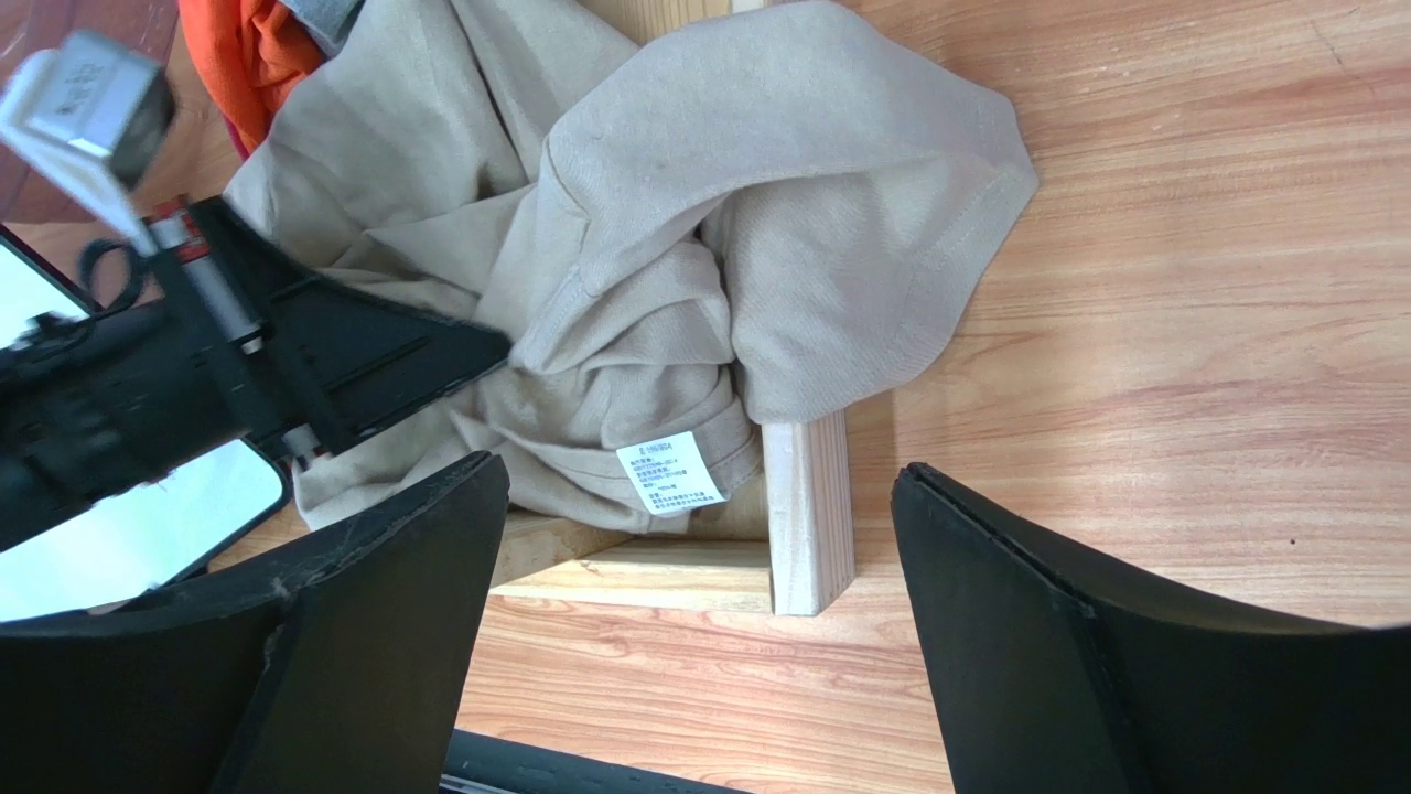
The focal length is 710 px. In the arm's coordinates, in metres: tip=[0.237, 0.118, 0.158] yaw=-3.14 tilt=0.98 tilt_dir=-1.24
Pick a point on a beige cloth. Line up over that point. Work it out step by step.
Beige cloth: at (702, 202)
Going straight down, the gripper lands at: (853, 446)
Gap right in the image ≈ -0.026 m
Gap up in the image ≈ 0.077 m
Image right, in the arm's axes = (cos(yaw), sin(yaw)) = (cos(-3.14), sin(-3.14)) = (-1.000, -0.002)
Image up, in the arm's axes = (-sin(yaw), cos(yaw)) = (0.002, -1.000)
Move = gap right · image right + gap up · image up = -0.026 · (-1.000, -0.002) + 0.077 · (0.002, -1.000) = (0.026, -0.077) m
Target = tip + move = (0.237, 0.118) + (0.026, -0.077) = (0.263, 0.041) m
Length of the move = √(0.026² + (-0.077)²) = 0.081 m
Lined up already (within 0.02 m)? 0.081 ≥ 0.02, so no
